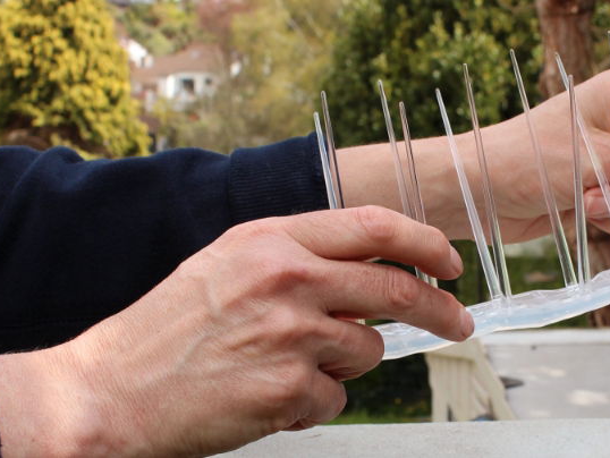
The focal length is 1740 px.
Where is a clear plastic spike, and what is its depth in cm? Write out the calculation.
Position in the image: (543, 179)
Opposite edges: (511, 49), (570, 282)
Size in pixels = sqrt((570 - 511)**2 + (282 - 49)**2) = 240 px
Real size ~ 11.0 cm
Depth = focal length * real size / size in pixels = 1740 * 11.0 / 240 = 79.8 cm
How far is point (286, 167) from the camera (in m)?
0.821
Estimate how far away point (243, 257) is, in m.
0.663
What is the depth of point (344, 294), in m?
0.671
